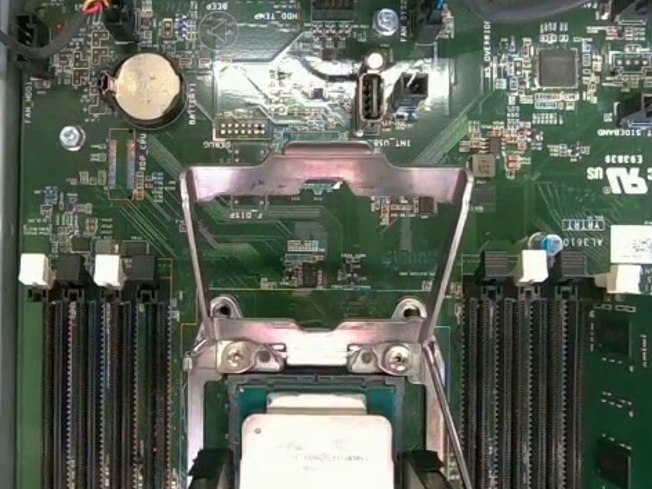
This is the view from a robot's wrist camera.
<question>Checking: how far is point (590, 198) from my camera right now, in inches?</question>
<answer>~6.7 in</answer>
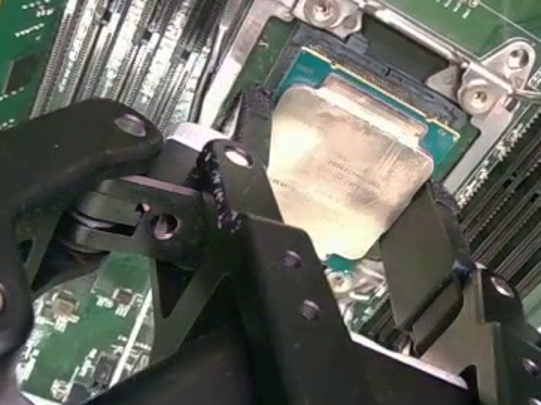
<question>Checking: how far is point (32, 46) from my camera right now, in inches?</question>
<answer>~5.4 in</answer>
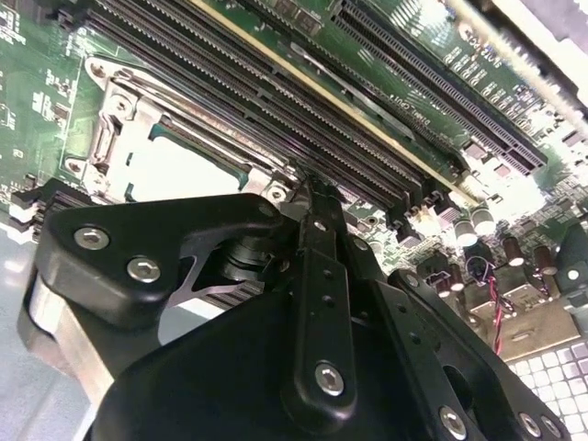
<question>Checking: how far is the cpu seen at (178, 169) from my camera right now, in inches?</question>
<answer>~5.9 in</answer>
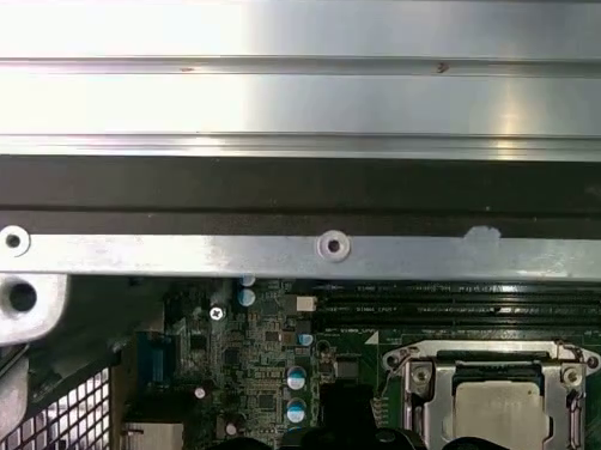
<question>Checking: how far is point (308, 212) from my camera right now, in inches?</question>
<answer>~2.9 in</answer>
